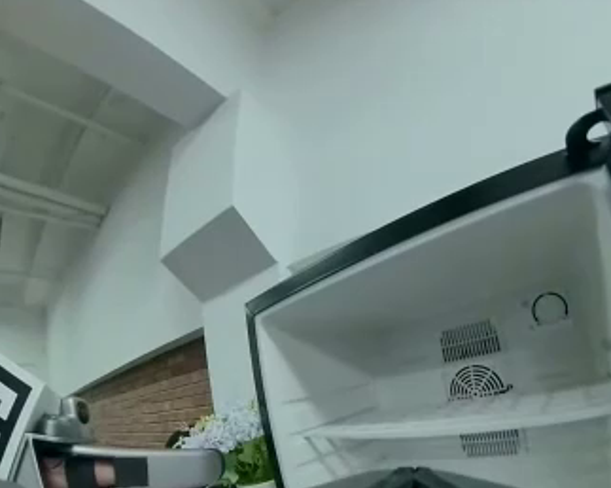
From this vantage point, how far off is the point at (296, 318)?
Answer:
In this image, the depth of the point at (296, 318) is roughly 33.5 cm.
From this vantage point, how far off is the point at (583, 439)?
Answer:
In this image, the depth of the point at (583, 439) is roughly 16.8 cm.
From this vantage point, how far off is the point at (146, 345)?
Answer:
In this image, the depth of the point at (146, 345) is roughly 142.3 cm.
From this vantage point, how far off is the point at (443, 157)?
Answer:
In this image, the depth of the point at (443, 157) is roughly 69.5 cm.
